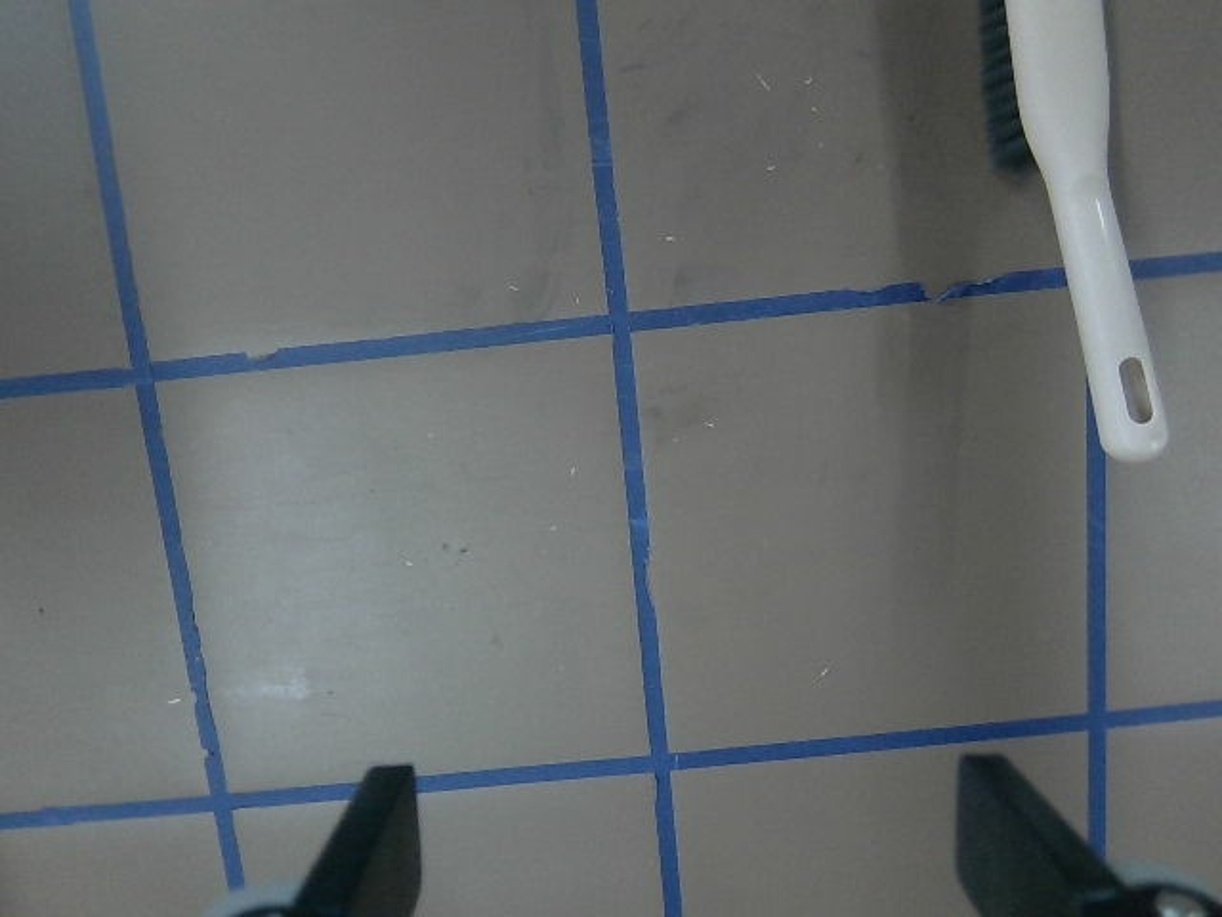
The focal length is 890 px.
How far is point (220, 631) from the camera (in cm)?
47.3
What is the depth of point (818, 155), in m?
0.429
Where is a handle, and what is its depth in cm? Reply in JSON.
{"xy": [1127, 396], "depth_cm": 37.0}
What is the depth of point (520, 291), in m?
0.441
